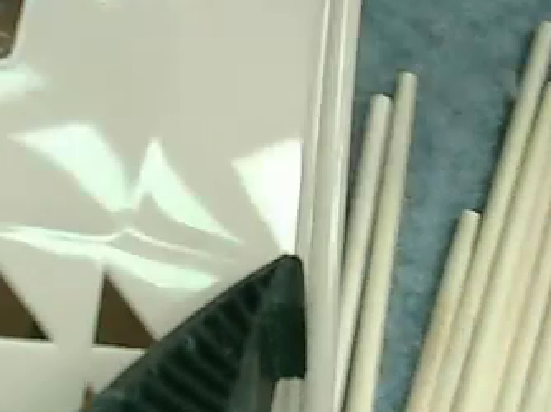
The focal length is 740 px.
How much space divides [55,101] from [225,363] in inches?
2.57

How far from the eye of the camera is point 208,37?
14.8 centimetres

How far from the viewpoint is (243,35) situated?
0.148m

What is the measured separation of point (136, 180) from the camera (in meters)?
0.145

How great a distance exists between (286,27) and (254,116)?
1.9cm

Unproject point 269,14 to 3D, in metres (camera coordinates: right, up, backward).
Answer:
(-0.001, 0.039, -0.148)

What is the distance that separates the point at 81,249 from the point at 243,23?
5.3 cm

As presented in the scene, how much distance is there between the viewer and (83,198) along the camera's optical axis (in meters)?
0.143

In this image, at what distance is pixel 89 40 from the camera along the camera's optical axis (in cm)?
14.5

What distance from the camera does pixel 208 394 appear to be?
0.101 metres

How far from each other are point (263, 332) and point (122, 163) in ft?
0.163

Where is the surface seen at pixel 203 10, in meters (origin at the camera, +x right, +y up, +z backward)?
(-0.014, 0.039, -0.148)

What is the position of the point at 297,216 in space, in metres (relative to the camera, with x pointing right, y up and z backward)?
(0.004, -0.002, -0.147)

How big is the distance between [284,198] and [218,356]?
4.7 centimetres

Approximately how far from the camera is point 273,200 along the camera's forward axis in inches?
5.79

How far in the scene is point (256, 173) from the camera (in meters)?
0.147

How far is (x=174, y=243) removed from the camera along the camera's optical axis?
145 mm

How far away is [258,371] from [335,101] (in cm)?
5.9
